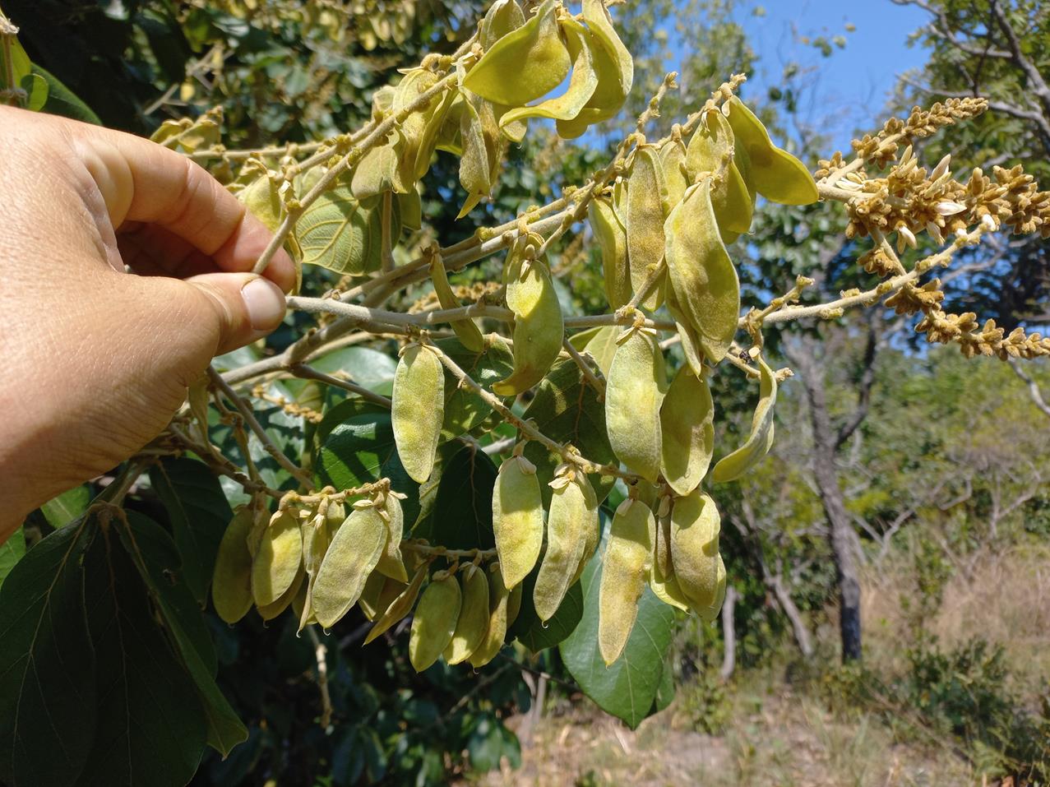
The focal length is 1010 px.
I'd like the distance from the camera to the large green leaf at x=634, y=662. 15.8 inches.
Work out whether the seed pod at x=704, y=271 or the spot at pixel x=53, y=634 is the more distant one. The spot at pixel x=53, y=634.
For this image, is the spot at pixel x=117, y=418 less than 10 inches away from the camera? Return a boolean. False
Say how far the large green leaf at x=634, y=662 is from the seed pod at x=704, y=271. 7.4 inches.
distance from camera to the spot at pixel x=11, y=342? 11.0 inches.
Depth to the spot at pixel x=412, y=118, please. 13.1 inches.
